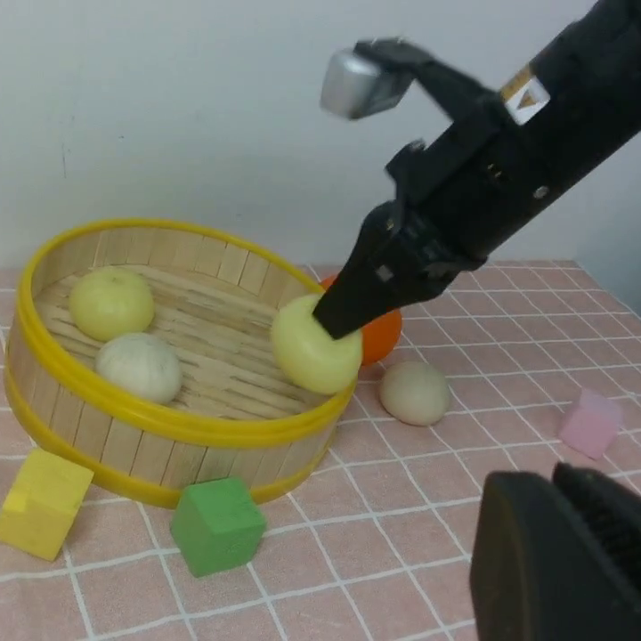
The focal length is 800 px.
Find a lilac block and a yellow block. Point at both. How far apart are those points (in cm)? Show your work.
Lilac block: pixel (591, 421), depth ≈ 60.7 cm
Yellow block: pixel (34, 522), depth ≈ 39.6 cm
Gap in the image plane ≈ 36.7 cm
Depth gap = 60.7 - 39.6 = 21.1 cm
Straight-line distance = √(gap in the image plane² + depth gap²) = √(36.7² + 21.1²) = 42.3 cm
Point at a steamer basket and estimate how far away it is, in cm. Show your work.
Location: (243, 425)
Edge pixels: (12, 329), (346, 403)
Span in pixels = √((346 - 12)² + (403 - 329)²) = 342 px
Physical span ≈ 20.4 cm
Distance from the camera = focal length × physical span / span in pixels = 800 × 20.4 / 342 = 47.7 cm
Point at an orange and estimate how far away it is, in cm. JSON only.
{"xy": [382, 335], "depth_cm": 60.4}
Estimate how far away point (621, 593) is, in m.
0.09
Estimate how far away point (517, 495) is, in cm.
10.6
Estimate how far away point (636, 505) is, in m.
0.10
